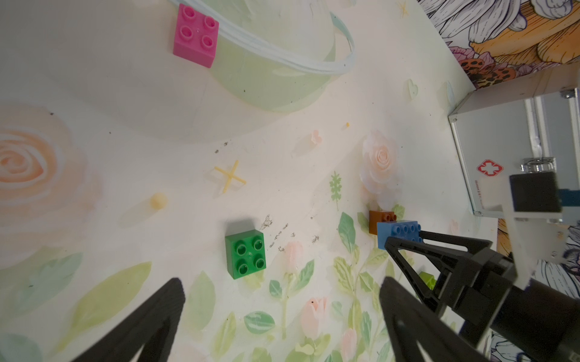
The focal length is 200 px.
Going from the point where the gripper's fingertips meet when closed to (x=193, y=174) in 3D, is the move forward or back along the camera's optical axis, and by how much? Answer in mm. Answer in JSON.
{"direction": "forward", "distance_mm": 85}

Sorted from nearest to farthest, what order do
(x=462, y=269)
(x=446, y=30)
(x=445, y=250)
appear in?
1. (x=462, y=269)
2. (x=445, y=250)
3. (x=446, y=30)

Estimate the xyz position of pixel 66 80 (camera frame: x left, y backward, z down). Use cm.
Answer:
(15.1, -14.1, -6.2)

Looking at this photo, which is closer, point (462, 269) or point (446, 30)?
point (462, 269)

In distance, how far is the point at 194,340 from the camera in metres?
0.176

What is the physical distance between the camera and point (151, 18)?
0.168m

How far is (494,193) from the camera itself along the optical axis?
0.188 m

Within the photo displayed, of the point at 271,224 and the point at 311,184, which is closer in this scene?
the point at 271,224

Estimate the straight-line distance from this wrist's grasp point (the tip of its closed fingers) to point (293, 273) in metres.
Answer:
0.145

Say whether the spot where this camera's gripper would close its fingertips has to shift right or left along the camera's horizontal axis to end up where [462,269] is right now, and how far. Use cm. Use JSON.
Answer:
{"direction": "right", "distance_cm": 15.6}

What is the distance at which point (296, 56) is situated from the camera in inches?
9.59

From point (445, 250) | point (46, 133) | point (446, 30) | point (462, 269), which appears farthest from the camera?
point (446, 30)

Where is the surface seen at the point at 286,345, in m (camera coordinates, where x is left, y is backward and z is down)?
(-0.003, -0.222, 0.174)

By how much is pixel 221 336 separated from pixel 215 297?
0.116ft

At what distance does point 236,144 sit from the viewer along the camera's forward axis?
20.1 cm

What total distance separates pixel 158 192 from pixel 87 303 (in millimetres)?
83

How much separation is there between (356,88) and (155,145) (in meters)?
0.266

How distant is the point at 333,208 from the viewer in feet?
0.868

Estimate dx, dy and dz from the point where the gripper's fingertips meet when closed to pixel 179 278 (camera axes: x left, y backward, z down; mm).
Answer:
(88, -77, 31)

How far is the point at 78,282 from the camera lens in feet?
0.460

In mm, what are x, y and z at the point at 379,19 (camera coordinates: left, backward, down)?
(-157, -335, -241)

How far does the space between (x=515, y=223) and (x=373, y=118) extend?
195 millimetres

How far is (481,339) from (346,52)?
0.325m

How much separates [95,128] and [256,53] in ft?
0.513

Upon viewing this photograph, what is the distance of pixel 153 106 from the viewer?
0.167 m

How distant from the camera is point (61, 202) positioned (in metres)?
0.137

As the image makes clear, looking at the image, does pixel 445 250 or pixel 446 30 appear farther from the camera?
pixel 446 30
